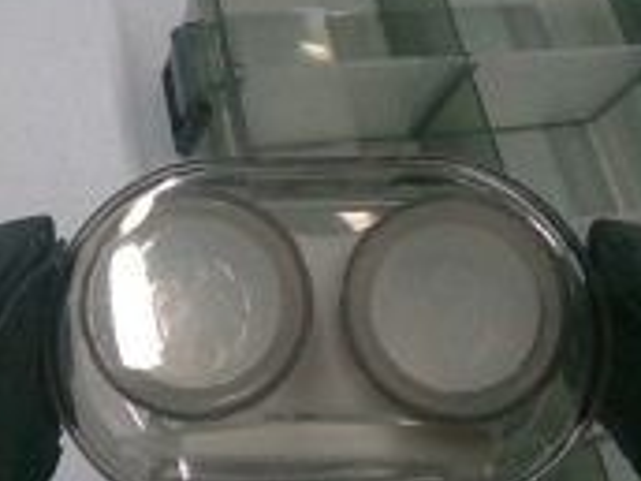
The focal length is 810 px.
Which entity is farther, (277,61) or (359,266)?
(277,61)

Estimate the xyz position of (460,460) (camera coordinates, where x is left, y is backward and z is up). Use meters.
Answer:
(-0.014, -0.086, -0.023)

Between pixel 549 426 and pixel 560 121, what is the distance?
19.1cm

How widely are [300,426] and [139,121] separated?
0.161 meters

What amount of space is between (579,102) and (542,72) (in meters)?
0.030

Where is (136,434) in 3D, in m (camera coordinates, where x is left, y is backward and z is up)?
(0.019, -0.084, -0.020)

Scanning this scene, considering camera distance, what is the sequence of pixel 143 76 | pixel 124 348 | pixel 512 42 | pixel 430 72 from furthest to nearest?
pixel 512 42 → pixel 143 76 → pixel 430 72 → pixel 124 348

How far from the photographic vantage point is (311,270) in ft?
0.284

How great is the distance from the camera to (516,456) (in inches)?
3.42

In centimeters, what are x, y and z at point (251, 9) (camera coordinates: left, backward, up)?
(2.2, -24.8, 7.2)

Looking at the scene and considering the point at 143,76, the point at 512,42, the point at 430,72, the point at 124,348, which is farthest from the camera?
the point at 512,42

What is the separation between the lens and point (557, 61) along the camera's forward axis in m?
0.226

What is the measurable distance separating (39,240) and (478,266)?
0.048 meters

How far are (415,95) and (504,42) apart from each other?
0.066m

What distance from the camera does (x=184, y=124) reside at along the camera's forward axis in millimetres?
211

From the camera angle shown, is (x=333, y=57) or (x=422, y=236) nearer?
(x=422, y=236)

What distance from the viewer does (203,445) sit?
0.276 feet

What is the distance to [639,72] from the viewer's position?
0.242 m

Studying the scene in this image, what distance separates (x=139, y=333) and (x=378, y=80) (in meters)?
0.144

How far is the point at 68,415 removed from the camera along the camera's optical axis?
83 mm

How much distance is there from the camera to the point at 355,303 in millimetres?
85

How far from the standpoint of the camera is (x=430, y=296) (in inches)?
3.40

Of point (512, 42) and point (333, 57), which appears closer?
point (333, 57)
